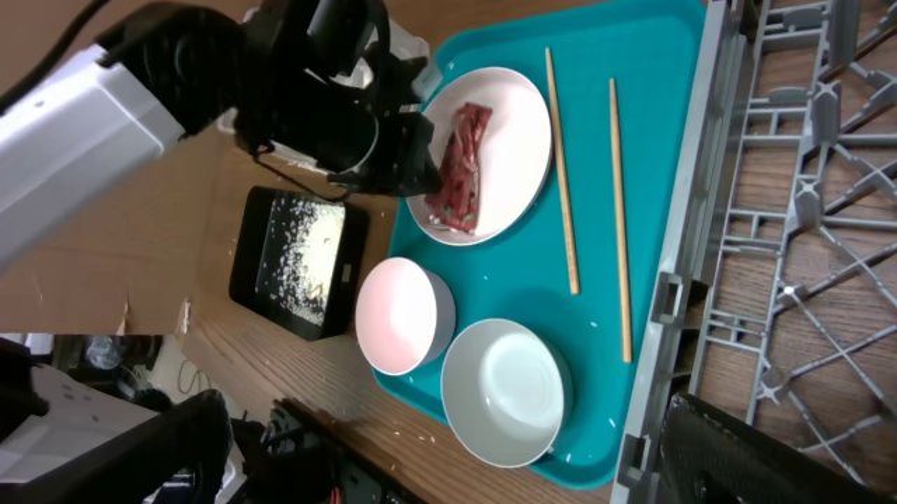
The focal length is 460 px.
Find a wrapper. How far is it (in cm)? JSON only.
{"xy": [463, 168], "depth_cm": 47.6}
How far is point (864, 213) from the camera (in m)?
0.275
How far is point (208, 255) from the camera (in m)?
0.894
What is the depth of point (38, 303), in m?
0.770
